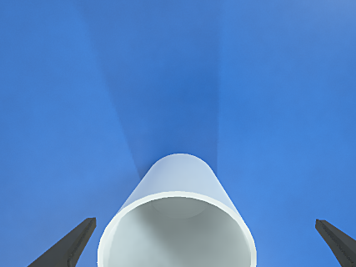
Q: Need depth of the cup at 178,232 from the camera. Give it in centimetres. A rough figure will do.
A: About 23 cm.
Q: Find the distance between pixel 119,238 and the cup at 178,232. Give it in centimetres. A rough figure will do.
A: About 6 cm.
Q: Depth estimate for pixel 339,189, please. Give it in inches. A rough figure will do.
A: About 9 in.
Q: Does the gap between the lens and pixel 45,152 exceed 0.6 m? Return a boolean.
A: False
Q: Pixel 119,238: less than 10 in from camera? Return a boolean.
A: True
